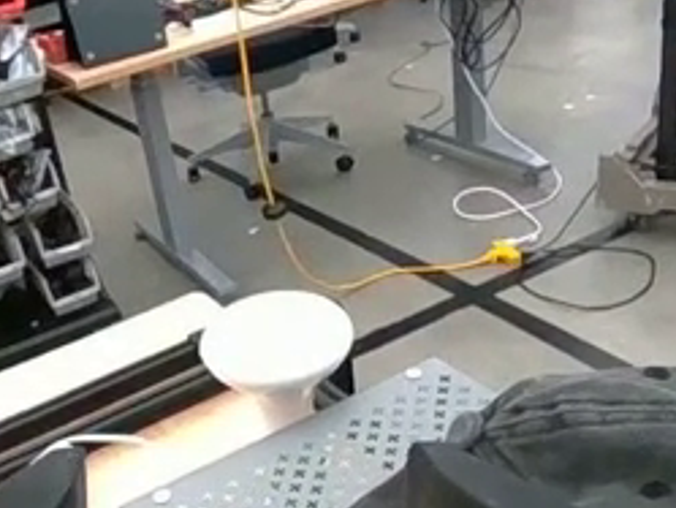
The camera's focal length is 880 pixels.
Operator: Report the depth value at the spot at pixel <433, 471>. Measure in centimeters. Round it. Don't use digits.
Robot: ten centimetres
Operator: Report the depth value at the spot at pixel <644, 167>. Measure in centimeters. Round it. Don't use digits.
Robot: two hundred seventy-six centimetres
Operator: Report the depth value at the spot at pixel <74, 327>. Measure in centimeters. Round it. Don't use digits.
Robot: two hundred thirty-nine centimetres
